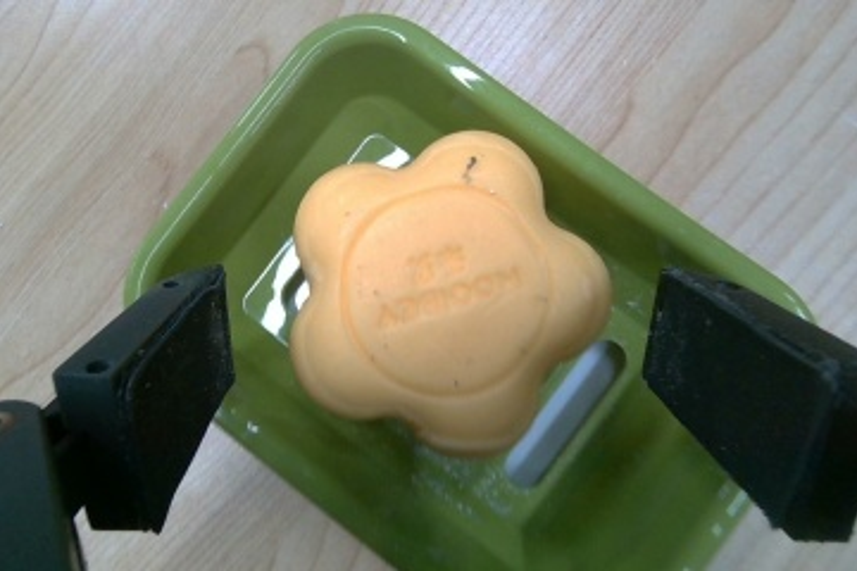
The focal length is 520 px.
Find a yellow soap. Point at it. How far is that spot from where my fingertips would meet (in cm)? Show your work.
Where the fingertips would meet: at (429, 320), depth ≈ 11.4 cm
Yellow soap: at (460, 291), depth ≈ 9.3 cm
Forward = object depth - fingertip depth = 9.3 - 11.4 = -2.1 cm
Right of the fingertips ≈ 0.4 cm
Down from the fingertips ≈ -0.6 cm
Distance = √(forward² + right² + down²) = √((-2.1)² + 0.4² + (-0.6)²) = 2.2 cm
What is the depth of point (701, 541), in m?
0.098
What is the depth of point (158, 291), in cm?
8.5
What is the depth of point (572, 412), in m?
0.126
